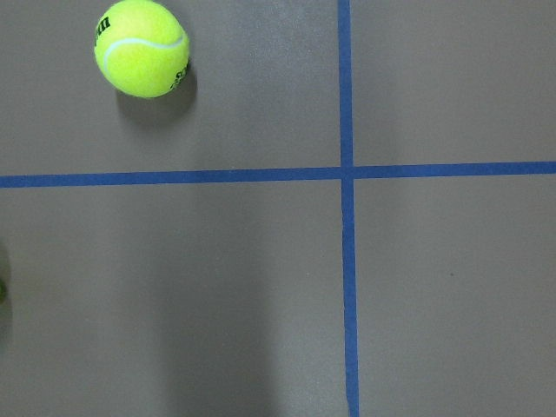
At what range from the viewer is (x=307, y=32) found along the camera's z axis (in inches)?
13.09

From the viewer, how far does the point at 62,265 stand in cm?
33.6

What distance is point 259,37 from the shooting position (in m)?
0.334

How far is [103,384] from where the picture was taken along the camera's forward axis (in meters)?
0.334

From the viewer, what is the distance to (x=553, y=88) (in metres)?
0.324

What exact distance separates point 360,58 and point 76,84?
24.0 cm

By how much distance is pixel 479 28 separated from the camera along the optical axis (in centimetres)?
32.7

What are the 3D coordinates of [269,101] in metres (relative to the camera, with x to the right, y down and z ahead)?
(-0.007, -0.088, 0.333)

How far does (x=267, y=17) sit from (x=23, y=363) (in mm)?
355

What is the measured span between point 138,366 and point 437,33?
1.212 ft

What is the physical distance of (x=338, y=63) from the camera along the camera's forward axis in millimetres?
331

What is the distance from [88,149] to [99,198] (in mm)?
42

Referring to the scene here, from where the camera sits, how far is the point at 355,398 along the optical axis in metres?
0.325

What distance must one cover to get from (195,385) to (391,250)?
0.195 m

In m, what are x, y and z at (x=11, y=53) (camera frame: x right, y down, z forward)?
(-0.229, -0.132, 0.342)

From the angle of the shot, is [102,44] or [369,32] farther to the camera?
[369,32]

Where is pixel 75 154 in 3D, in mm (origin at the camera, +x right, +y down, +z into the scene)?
(-171, -45, 338)

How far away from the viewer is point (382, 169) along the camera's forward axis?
1.076 feet

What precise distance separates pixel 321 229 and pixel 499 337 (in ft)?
0.545

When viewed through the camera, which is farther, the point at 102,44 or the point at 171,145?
the point at 171,145
